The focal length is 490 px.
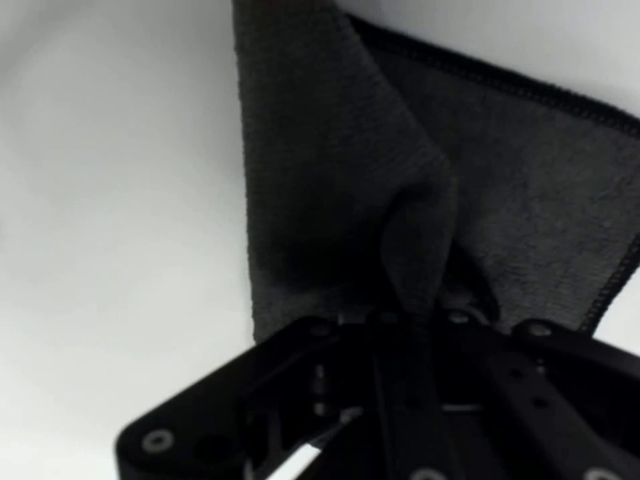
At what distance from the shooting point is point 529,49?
0.156m

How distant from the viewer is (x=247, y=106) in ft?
0.481

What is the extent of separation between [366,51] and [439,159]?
1.54 inches

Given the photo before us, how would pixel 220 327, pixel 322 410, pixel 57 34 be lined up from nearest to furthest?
pixel 322 410, pixel 57 34, pixel 220 327

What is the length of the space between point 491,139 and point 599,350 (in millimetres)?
75

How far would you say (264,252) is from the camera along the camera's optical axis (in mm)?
158

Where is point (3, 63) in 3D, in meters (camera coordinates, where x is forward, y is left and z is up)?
(0.146, 0.097, 0.054)

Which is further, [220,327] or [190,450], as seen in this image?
[220,327]

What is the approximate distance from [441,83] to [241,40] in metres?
0.063

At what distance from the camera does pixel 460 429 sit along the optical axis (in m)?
0.091

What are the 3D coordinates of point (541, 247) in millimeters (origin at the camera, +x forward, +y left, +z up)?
(169, -75, -3)

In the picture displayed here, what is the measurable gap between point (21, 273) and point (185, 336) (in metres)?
0.063

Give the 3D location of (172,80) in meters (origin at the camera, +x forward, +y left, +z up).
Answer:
(0.152, 0.046, 0.050)

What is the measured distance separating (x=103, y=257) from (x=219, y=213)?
45mm

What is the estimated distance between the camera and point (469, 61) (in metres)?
0.153

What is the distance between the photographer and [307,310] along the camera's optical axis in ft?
0.525

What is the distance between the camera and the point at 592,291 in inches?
6.91

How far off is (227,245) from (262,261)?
0.071ft

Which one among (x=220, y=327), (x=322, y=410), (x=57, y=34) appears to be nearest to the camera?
(x=322, y=410)

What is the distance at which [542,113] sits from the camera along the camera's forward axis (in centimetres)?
15.8

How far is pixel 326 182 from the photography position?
0.492 ft

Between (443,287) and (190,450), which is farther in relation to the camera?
(443,287)

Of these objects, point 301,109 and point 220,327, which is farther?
point 220,327
